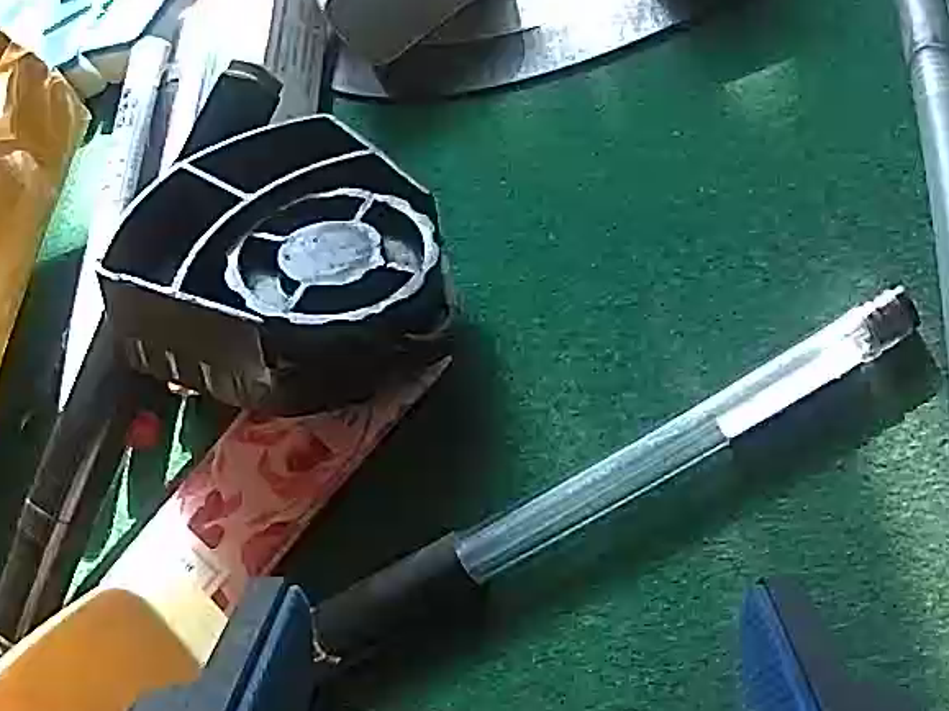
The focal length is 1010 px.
The width of the black fan at pixel 328,256 is 39 millimetres.
